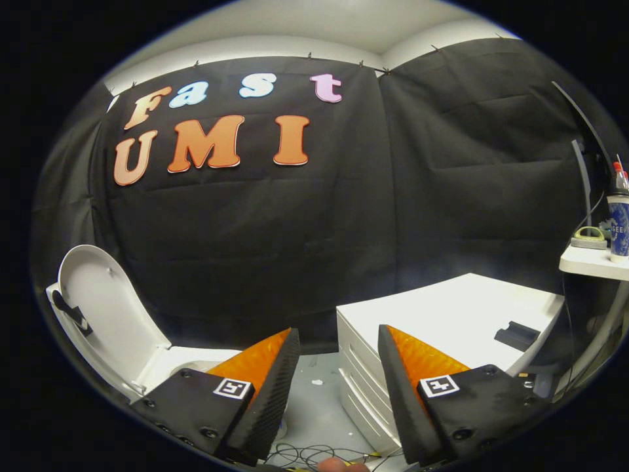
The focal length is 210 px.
Operator: whats closer to the camera the spot at pixel x=400, y=233 or the spot at pixel x=194, y=234
a) the spot at pixel x=400, y=233
b) the spot at pixel x=194, y=234
Robot: b)
Operator: What is the distance between the camera and the spot at pixel x=295, y=166?
a) 147.0cm
b) 104.7cm
Robot: b)
Operator: The spot at pixel x=171, y=216 is how far from the camera?
a) 92.9cm
b) 54.0cm
Robot: a)
Operator: What's the range from the camera to the spot at pixel x=259, y=96?
a) 140.7cm
b) 93.6cm
Robot: b)
Operator: Estimate the distance between the camera and the spot at pixel x=163, y=285.
a) 95.7cm
b) 32.8cm
c) 56.0cm
d) 19.2cm
Robot: a)
